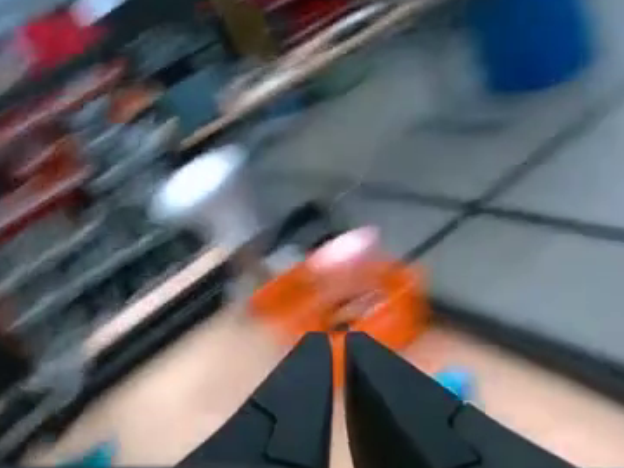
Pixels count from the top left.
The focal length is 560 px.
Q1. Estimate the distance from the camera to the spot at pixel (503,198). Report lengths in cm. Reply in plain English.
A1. It's about 229 cm away.

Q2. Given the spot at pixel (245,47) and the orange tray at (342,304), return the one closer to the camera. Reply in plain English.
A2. I'd say the orange tray at (342,304).

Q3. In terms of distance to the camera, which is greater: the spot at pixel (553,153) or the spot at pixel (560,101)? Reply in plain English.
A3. That's the spot at pixel (560,101).

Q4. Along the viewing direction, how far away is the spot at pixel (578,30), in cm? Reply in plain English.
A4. About 298 cm from the camera.

